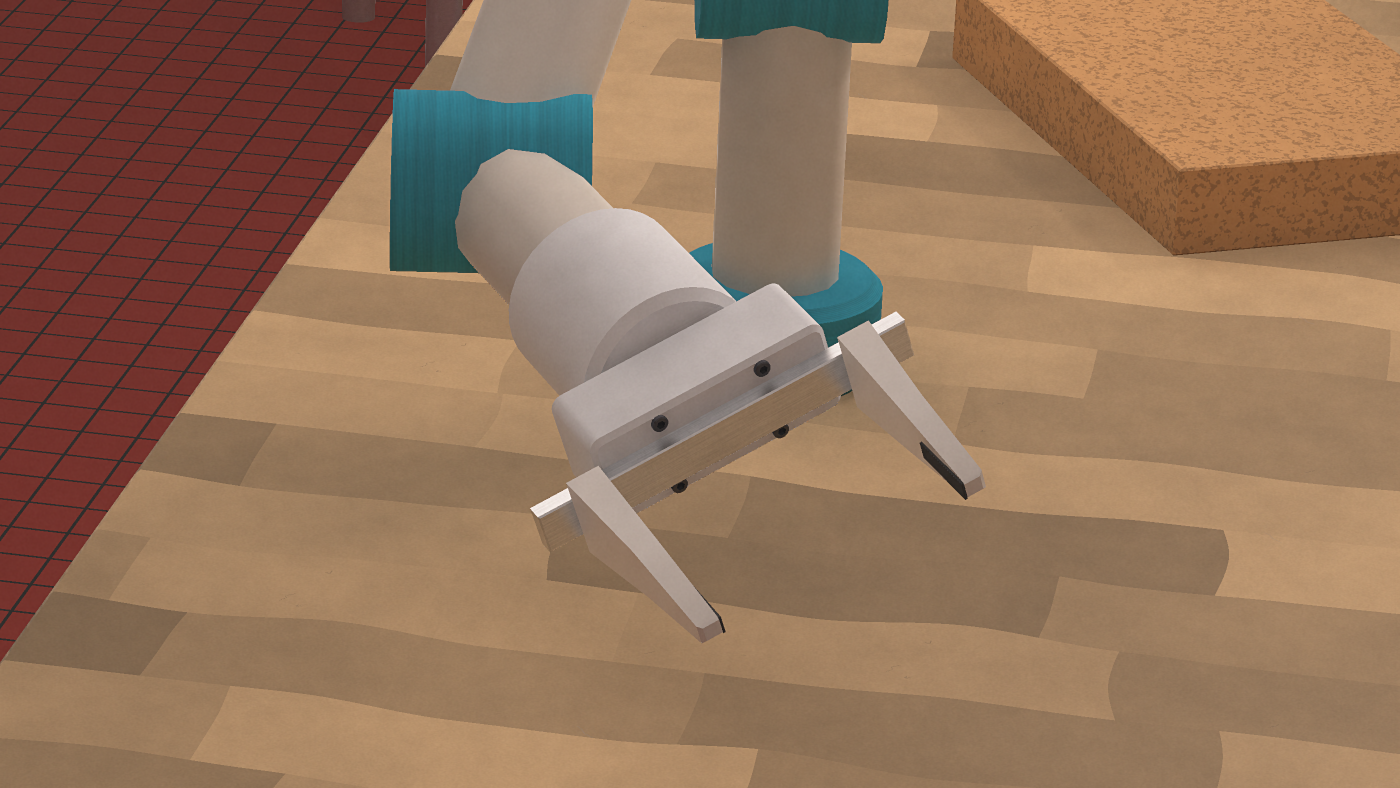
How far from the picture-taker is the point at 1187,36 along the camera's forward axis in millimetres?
1834

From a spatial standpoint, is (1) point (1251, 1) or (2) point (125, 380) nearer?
(1) point (1251, 1)

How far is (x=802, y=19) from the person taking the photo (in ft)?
4.995

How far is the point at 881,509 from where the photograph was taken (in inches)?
58.86

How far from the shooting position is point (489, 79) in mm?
1434

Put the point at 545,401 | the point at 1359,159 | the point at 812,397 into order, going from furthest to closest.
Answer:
the point at 1359,159
the point at 545,401
the point at 812,397

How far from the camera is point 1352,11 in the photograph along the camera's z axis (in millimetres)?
1979

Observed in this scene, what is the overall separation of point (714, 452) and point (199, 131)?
2.385m

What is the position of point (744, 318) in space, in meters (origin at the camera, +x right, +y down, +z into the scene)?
(0.013, -0.022, 1.337)

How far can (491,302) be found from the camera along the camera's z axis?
164.1 centimetres

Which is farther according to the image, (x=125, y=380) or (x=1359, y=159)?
(x=125, y=380)

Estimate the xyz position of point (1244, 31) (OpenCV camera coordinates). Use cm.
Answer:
(21.6, -14.4, 184.2)

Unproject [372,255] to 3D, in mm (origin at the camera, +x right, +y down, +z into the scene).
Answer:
(-118, -50, 1677)

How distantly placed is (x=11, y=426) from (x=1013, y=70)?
4.685 feet

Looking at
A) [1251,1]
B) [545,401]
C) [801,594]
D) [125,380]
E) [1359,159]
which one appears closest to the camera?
[801,594]

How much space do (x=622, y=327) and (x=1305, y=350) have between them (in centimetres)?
38.1

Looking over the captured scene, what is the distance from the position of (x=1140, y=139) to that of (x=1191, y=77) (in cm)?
7.3

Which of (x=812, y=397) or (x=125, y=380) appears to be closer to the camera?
(x=812, y=397)

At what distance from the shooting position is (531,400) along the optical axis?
156.4 cm

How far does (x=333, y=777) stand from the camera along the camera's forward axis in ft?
4.311

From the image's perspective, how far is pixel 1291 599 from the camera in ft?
4.746

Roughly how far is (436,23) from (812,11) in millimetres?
2034

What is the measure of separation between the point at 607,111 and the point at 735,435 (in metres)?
0.518
